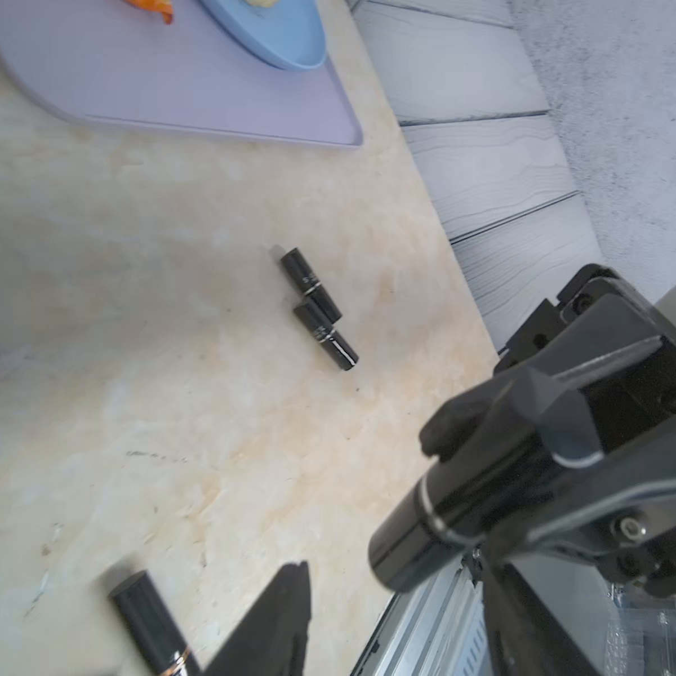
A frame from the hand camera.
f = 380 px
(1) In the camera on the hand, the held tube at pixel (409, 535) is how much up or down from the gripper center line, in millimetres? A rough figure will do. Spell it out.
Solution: Up seven millimetres.
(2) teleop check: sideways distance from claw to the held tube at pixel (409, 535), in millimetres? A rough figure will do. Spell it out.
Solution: Right six millimetres.
